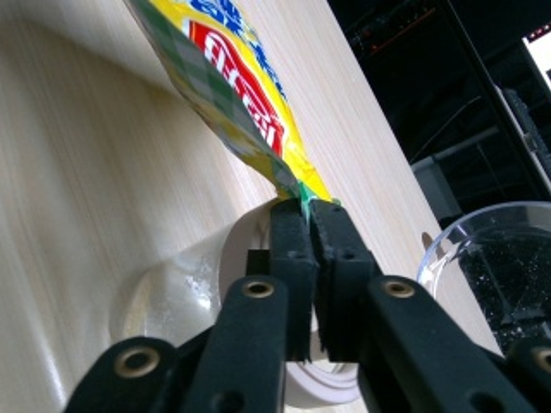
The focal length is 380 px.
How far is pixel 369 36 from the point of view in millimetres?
1973

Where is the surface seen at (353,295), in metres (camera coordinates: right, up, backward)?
(0.017, -0.019, -0.080)

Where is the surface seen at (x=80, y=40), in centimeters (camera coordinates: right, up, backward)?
(-11.9, 10.1, -22.5)

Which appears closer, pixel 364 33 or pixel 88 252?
pixel 88 252

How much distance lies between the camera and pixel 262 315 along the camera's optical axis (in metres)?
0.064

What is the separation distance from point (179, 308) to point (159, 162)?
0.300 feet

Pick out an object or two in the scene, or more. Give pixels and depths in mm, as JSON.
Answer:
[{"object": "lid", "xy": [539, 284], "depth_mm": 157}]

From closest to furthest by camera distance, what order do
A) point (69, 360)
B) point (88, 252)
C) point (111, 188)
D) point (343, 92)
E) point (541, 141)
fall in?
point (69, 360) < point (88, 252) < point (111, 188) < point (343, 92) < point (541, 141)

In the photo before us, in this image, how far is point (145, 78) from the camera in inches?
9.96

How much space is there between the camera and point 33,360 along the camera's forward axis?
147 millimetres

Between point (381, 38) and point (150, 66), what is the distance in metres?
1.970

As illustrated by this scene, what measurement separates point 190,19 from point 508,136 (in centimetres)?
126.2

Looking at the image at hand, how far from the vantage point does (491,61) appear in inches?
60.62

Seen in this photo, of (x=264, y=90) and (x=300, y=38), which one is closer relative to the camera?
(x=264, y=90)

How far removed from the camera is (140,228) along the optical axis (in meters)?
0.205

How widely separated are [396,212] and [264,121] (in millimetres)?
407

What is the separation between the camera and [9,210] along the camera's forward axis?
16.2 cm

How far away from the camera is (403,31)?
6.180ft
